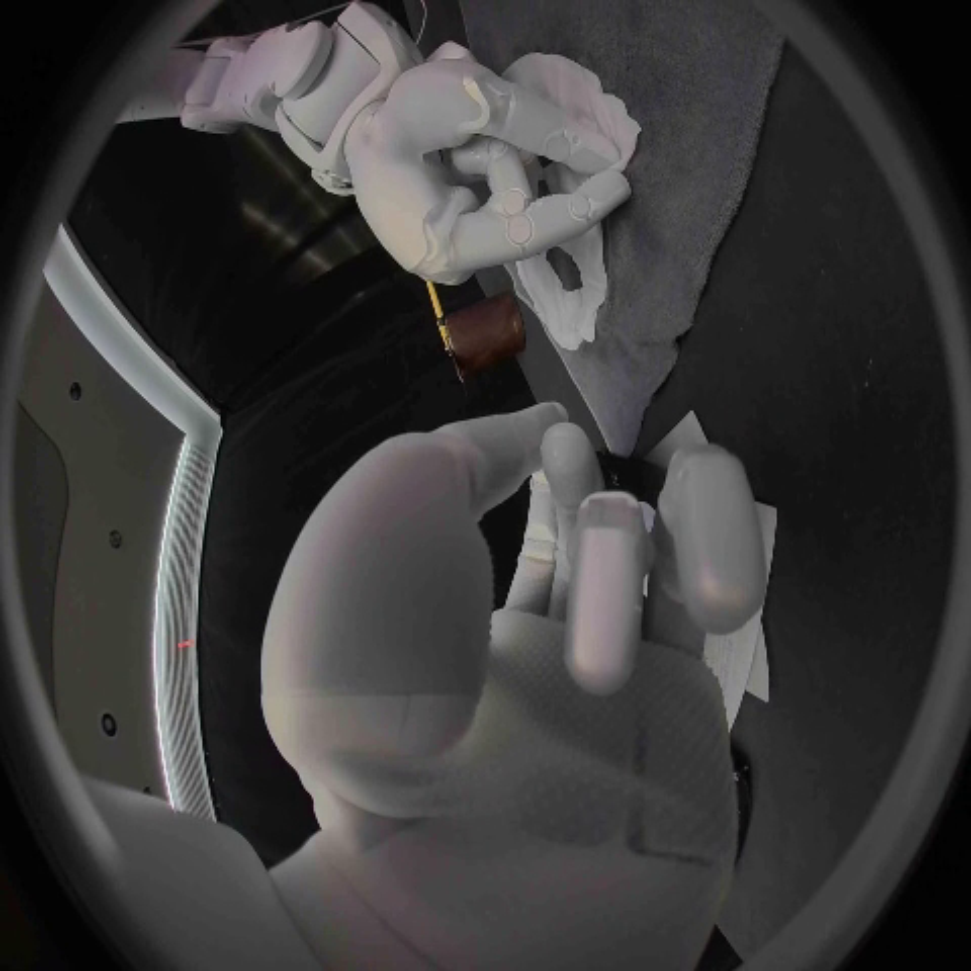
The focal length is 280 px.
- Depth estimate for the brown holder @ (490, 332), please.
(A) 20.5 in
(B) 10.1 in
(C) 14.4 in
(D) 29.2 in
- (C) 14.4 in
